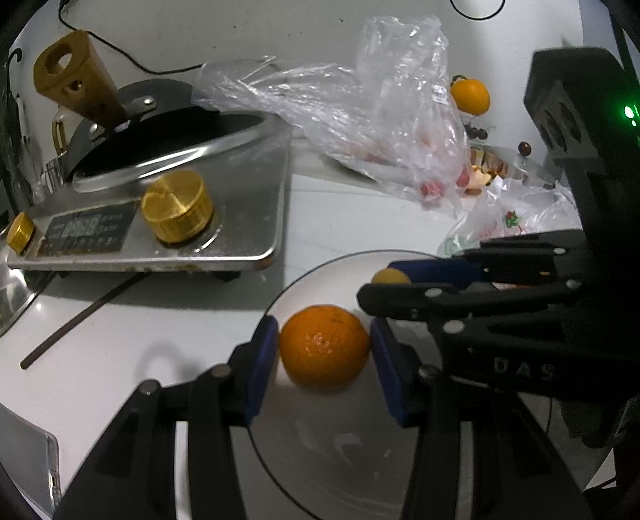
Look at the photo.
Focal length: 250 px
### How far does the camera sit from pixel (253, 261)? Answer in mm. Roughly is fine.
124

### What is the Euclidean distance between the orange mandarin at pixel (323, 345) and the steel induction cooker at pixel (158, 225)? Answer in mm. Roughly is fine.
99

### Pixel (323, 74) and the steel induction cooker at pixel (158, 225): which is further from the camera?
pixel (323, 74)

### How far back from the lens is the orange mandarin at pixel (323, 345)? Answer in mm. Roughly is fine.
104

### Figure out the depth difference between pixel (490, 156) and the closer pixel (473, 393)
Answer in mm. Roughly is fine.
286

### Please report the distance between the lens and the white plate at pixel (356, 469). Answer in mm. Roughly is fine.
90

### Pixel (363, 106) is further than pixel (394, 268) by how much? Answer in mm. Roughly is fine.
138

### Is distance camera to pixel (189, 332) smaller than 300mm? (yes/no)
yes

